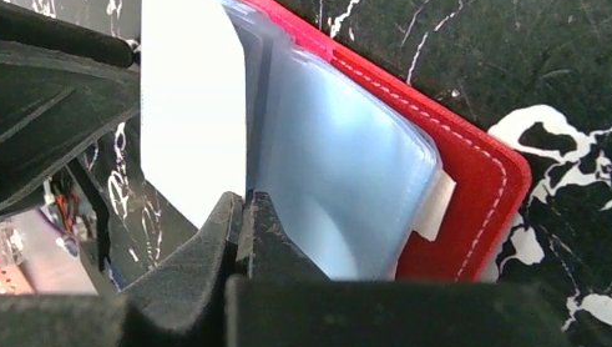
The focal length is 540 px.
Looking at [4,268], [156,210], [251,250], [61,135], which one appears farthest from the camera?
[4,268]

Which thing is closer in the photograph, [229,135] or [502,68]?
[502,68]

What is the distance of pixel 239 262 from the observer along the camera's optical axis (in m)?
0.094

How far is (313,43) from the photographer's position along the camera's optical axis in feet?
0.492

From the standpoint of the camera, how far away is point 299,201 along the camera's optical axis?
0.541 feet

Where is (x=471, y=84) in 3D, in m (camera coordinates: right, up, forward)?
(0.035, 0.019, 0.117)

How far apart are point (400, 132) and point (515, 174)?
0.028 metres

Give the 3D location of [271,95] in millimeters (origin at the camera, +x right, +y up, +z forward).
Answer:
(-11, 24, 164)

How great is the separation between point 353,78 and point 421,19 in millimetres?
27

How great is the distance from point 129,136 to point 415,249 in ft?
0.631

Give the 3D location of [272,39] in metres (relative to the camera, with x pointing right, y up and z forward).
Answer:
(-0.010, 0.039, 0.157)

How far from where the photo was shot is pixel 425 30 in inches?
4.79

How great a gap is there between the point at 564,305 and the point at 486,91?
0.047 m

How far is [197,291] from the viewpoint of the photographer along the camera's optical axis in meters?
0.080

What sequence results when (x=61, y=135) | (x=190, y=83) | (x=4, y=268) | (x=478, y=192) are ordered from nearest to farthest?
1. (x=478, y=192)
2. (x=190, y=83)
3. (x=61, y=135)
4. (x=4, y=268)

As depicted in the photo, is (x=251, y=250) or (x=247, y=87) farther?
(x=247, y=87)

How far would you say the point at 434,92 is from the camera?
12.5 centimetres

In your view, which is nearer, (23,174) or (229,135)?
(229,135)

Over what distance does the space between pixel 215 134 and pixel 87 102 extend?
64mm

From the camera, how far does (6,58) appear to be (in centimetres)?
17.6

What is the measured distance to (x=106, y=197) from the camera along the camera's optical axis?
1.164ft

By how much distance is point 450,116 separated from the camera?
123mm

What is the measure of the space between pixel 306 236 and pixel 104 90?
105 mm
